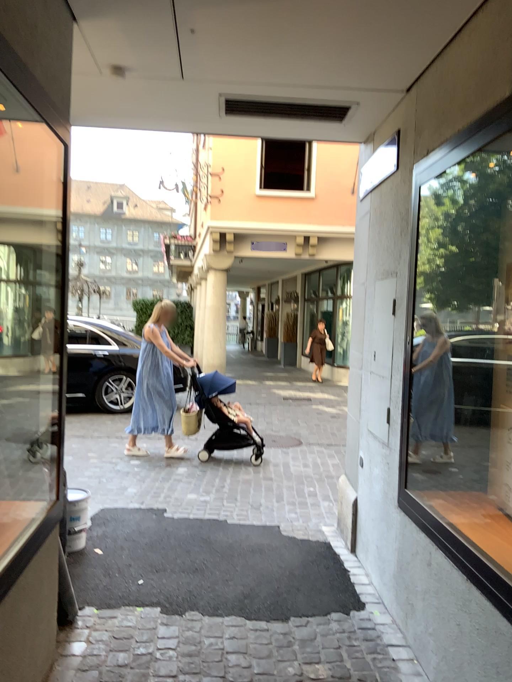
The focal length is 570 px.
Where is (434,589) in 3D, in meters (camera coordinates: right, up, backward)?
(0.72, -1.01, -2.29)

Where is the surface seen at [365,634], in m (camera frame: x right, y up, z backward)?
(0.51, -1.38, -2.65)

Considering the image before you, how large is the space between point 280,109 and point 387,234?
3.03 feet

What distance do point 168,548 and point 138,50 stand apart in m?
2.76

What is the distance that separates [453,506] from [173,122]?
2.72 meters

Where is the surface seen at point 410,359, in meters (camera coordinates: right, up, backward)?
(0.74, -0.10, -2.73)

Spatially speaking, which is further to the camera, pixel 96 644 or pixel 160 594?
pixel 160 594

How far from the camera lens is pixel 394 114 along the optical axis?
306cm

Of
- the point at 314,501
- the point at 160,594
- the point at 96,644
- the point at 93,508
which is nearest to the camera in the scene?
the point at 96,644

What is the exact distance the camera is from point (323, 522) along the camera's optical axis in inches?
165

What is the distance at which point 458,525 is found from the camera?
2.26 metres

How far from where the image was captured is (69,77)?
8.44 ft

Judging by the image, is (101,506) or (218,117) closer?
(218,117)

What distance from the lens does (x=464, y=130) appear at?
2.18m

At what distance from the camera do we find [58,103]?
2.17 meters

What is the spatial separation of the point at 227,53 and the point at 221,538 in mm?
2840

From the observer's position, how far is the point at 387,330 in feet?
10.2

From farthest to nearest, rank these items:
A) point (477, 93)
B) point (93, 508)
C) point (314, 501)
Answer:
point (314, 501), point (93, 508), point (477, 93)

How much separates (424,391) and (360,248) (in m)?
1.16

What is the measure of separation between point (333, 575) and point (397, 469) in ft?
2.72

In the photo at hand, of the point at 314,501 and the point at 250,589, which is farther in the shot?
the point at 314,501

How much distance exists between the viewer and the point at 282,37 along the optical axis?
7.59 ft

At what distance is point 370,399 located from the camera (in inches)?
129
